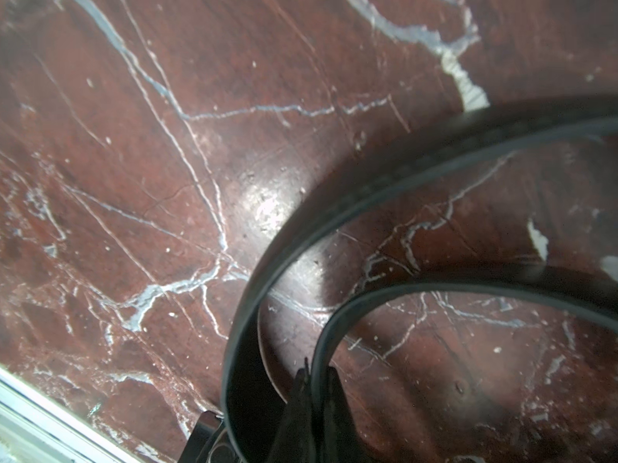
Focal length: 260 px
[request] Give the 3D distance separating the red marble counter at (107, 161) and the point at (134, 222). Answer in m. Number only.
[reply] 0.025
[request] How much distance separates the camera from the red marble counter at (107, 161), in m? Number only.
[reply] 0.105
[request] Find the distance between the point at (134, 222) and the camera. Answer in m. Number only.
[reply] 0.115
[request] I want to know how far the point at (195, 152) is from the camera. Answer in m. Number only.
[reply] 0.096
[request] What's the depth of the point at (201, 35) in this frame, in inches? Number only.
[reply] 3.2
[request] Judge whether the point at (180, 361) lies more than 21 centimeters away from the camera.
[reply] nope
